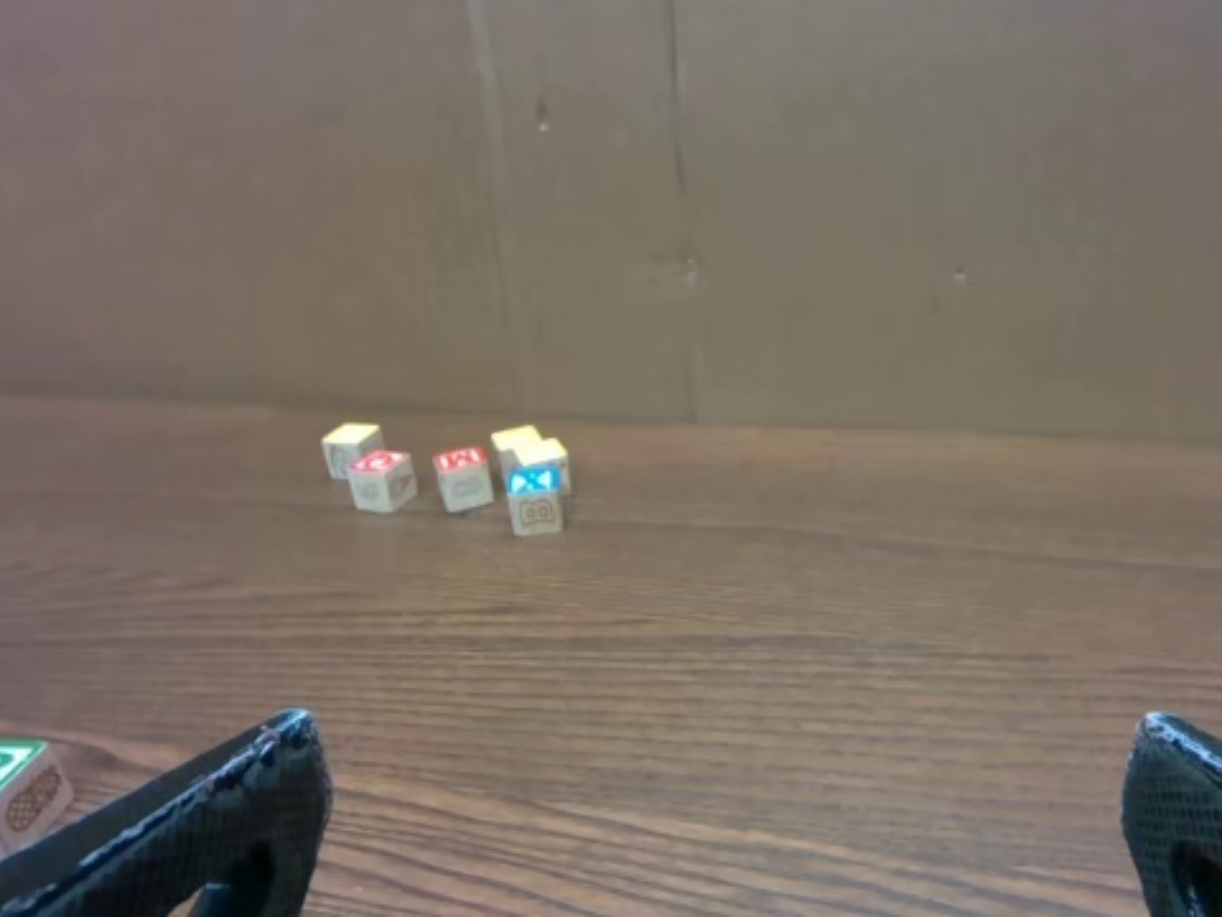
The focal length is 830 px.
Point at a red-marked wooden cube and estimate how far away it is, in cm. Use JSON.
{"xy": [380, 475], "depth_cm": 53.3}
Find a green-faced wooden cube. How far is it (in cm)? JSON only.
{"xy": [1, 778], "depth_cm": 30.7}
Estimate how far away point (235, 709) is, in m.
0.38
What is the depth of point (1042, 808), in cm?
30.9
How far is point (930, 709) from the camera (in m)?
0.36
